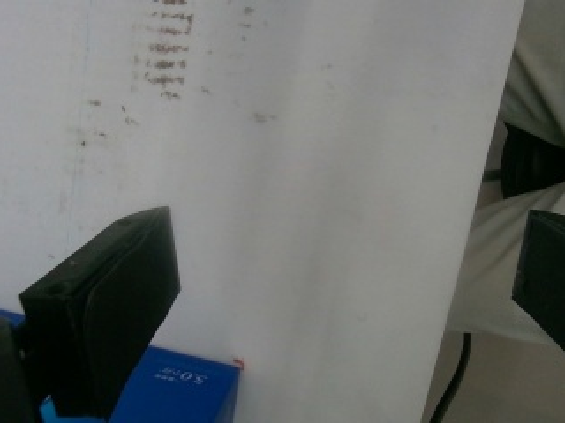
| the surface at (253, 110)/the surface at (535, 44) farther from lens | The surface at (535, 44). |
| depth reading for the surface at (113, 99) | 29cm. |
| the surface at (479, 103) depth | 26cm. |
